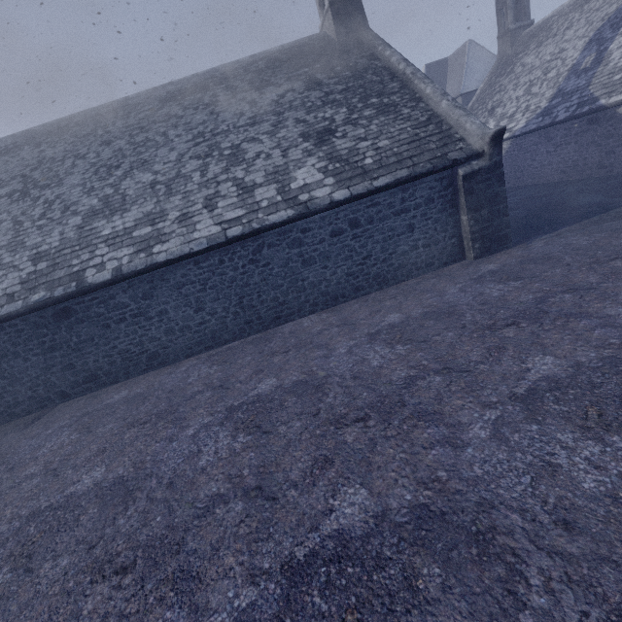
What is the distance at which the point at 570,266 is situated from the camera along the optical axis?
6941 mm

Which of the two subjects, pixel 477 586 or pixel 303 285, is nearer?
pixel 477 586

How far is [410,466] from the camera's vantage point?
3598 mm

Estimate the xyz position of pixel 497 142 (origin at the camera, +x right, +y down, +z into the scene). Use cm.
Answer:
(496, -449, 828)

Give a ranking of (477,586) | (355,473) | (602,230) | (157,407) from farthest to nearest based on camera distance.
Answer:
(602,230)
(157,407)
(355,473)
(477,586)

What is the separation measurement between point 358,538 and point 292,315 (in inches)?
265

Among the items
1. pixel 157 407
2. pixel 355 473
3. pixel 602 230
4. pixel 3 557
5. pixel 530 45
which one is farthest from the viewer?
pixel 530 45

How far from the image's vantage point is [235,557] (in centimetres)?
326

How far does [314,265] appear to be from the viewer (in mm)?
9000

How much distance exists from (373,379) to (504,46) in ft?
98.6

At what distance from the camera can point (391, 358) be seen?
582cm

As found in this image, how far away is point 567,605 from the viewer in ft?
7.17

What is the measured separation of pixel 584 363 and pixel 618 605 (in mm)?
2919

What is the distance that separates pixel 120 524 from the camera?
4.17 m

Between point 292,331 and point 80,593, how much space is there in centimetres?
612

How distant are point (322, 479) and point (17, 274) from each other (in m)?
10.2

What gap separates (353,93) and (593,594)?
1252 centimetres

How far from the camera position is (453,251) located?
9445 mm

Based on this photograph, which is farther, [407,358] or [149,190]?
[149,190]

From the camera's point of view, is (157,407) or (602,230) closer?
(157,407)

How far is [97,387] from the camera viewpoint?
9.20 meters

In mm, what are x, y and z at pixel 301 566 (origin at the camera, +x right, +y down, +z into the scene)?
(-88, 2442, 2977)

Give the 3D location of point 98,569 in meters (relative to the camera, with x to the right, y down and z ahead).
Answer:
(-2.49, 3.03, 3.65)
